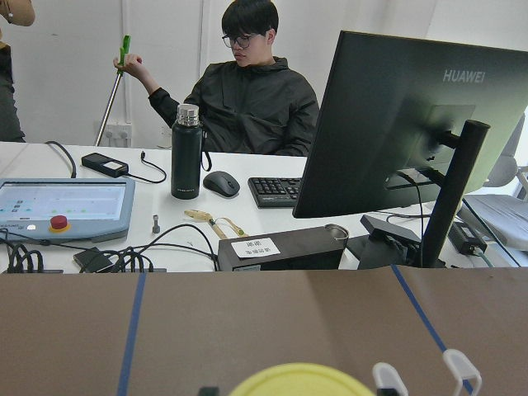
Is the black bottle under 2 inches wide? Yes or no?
no
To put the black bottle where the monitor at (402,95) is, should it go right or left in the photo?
right
